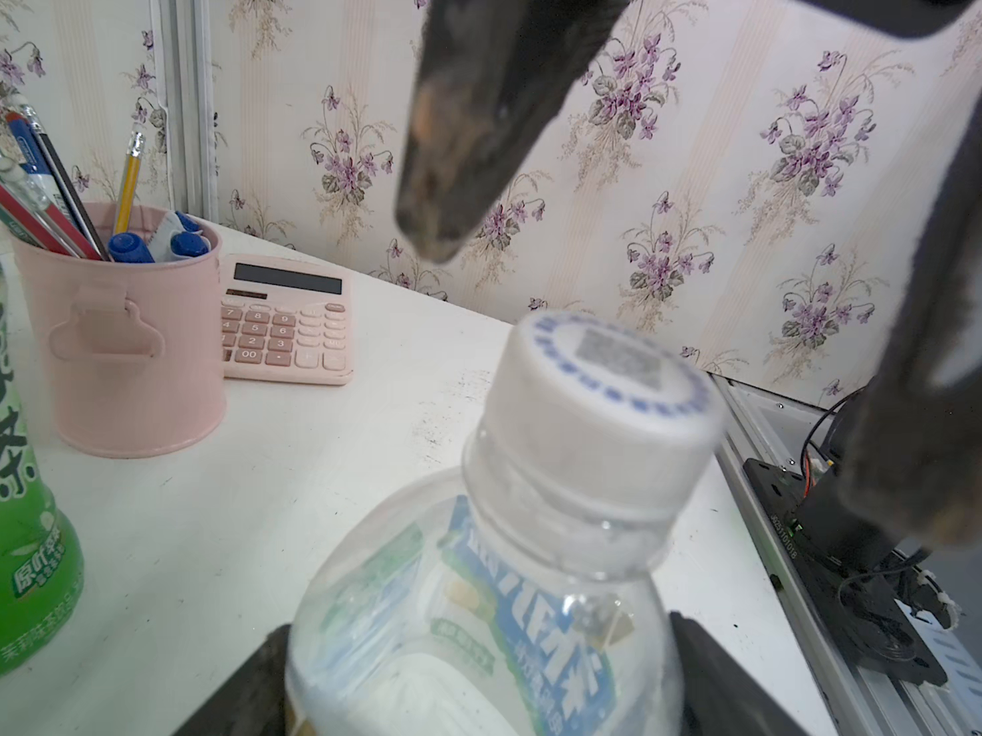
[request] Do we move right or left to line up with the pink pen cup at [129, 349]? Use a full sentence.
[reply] The pink pen cup at [129, 349] lies to the gripper's left.
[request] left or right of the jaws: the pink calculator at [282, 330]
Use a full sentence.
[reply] Aligning the TCP with the pink calculator at [282, 330] requires a shift to the left.
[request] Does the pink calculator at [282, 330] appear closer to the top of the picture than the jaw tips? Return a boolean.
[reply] True.
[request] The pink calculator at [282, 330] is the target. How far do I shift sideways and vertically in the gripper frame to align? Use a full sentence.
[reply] To line the gripper up with the pink calculator at [282, 330] in its own frame, it should move 17.9 centimetres to the left and 4.4 centimetres down.
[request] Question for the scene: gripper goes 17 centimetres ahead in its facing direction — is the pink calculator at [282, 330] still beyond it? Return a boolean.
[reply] True
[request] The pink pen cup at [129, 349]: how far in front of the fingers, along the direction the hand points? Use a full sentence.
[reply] In the pointing direction, the distance still to close between the jaws and the pink pen cup at [129, 349] is 15.7 centimetres.
